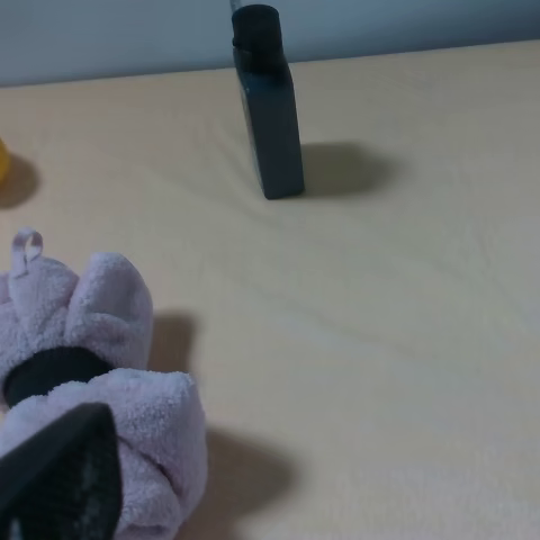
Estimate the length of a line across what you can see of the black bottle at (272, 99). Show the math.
Real size ≈ 3.5 cm
Edges: (244, 105), (294, 95)
Apparent size = √((294 − 244)² + (105 − 95)²) = 51 px
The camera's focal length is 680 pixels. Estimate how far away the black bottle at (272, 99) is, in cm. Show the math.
Distance = focal length × real size ÷ apparent size = 680 × 3.5 ÷ 51 = 46.7 cm
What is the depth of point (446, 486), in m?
0.378
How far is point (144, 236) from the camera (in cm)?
51.0
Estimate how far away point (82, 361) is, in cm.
36.4
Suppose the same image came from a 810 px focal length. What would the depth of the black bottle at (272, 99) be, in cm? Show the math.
Distance = focal length × real size ÷ apparent size = 810 × 3.5 ÷ 51 = 55.6 cm
